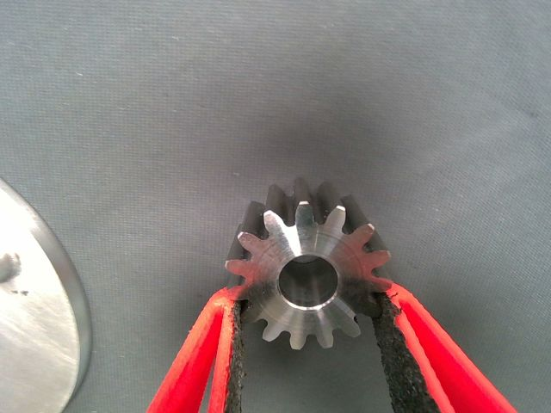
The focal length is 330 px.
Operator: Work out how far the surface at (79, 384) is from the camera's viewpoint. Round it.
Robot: 0.13 metres
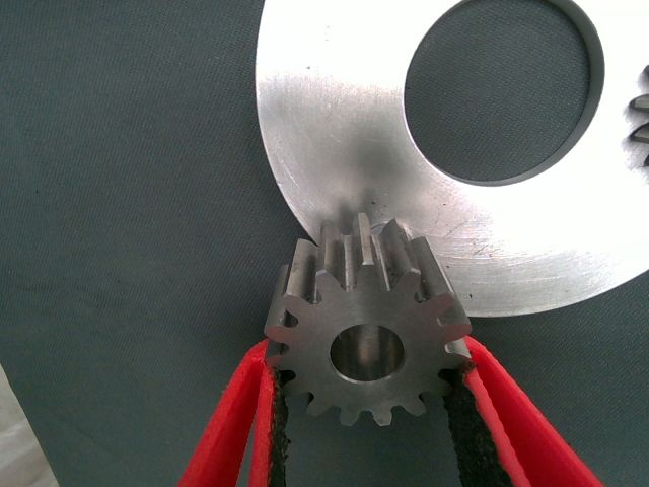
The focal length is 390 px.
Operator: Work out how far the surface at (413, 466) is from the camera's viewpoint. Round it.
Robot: 0.16 metres
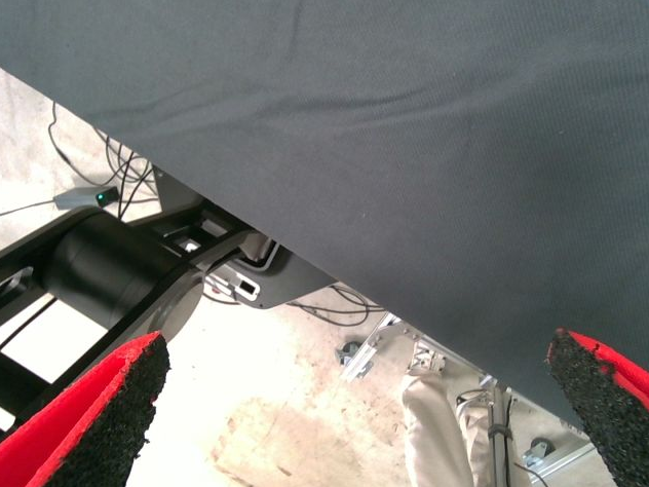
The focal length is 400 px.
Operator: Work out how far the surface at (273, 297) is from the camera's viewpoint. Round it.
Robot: 0.99 metres
